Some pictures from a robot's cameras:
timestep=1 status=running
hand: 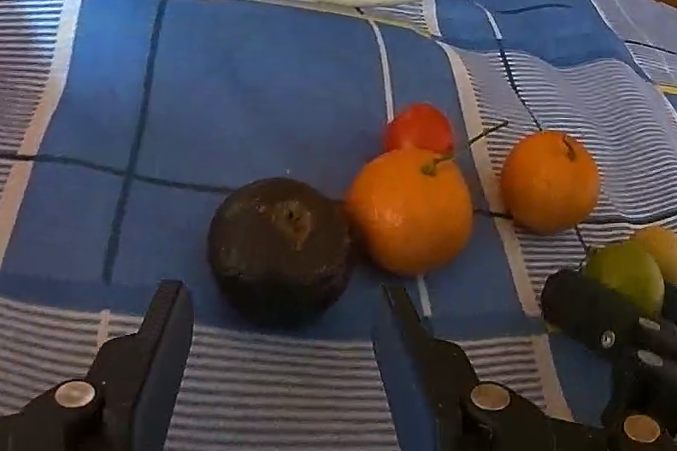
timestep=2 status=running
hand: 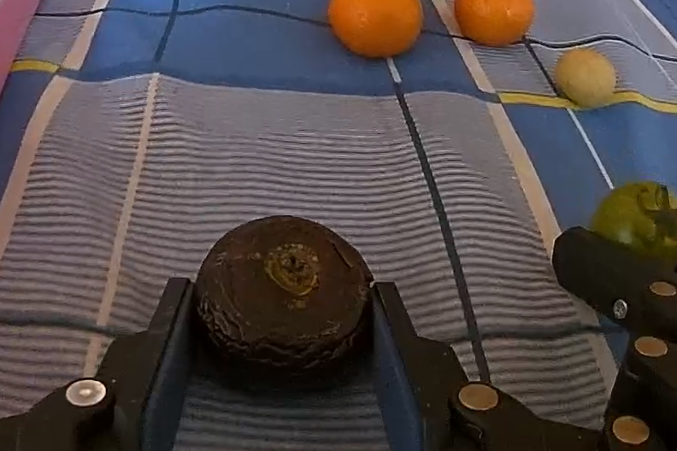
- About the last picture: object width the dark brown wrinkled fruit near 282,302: 3.7 centimeters.
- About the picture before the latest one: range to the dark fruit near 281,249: 13.5 centimeters.
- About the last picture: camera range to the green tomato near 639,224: 12.1 centimeters.
